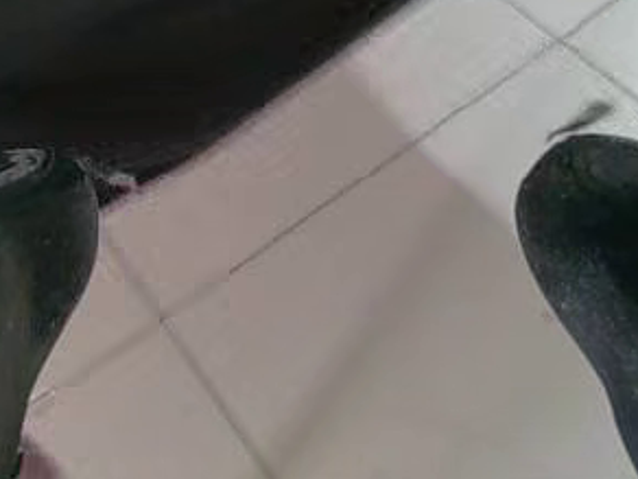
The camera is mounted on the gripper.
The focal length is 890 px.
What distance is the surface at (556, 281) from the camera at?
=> Approx. 9.9 centimeters
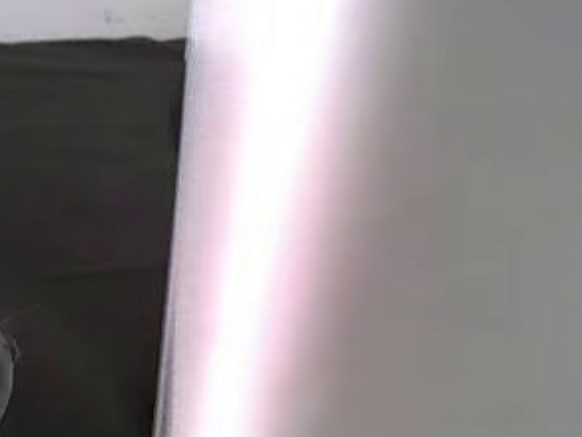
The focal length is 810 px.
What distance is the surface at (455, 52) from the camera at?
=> Approx. 4.3 centimeters
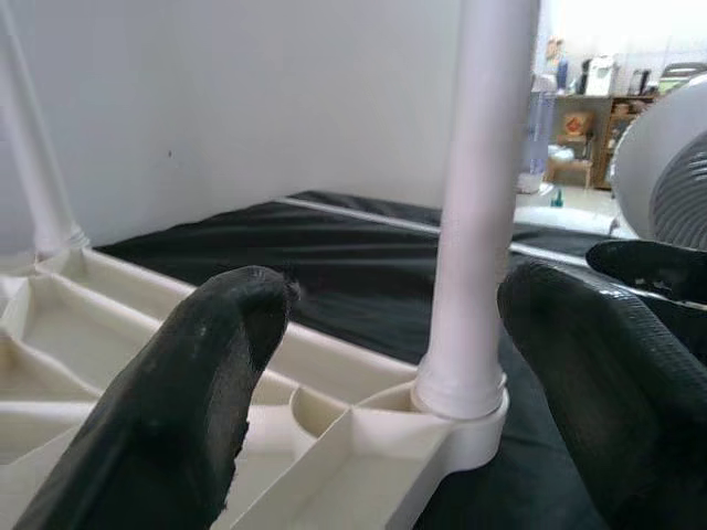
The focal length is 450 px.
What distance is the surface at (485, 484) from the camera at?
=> Approx. 23.5 centimeters
